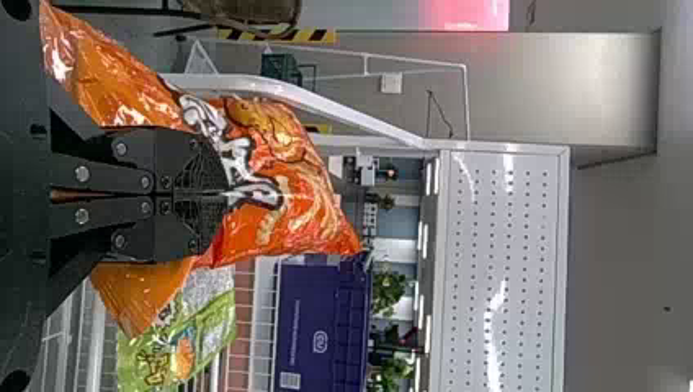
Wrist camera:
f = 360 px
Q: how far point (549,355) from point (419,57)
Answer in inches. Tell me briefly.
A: The straight-line distance between point (549,355) and point (419,57) is 77.9 in.
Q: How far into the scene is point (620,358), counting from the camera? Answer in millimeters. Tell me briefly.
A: The depth of point (620,358) is 2223 mm.
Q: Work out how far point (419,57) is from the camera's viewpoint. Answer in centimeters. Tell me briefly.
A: In camera coordinates, point (419,57) has a depth of 217.7 cm.
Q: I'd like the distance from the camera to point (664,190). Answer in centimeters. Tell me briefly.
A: Point (664,190) has a depth from the camera of 196.8 cm.
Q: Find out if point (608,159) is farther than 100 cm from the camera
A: Yes.
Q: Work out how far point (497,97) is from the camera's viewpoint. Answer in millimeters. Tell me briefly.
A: Point (497,97) sits 2103 mm from the camera.
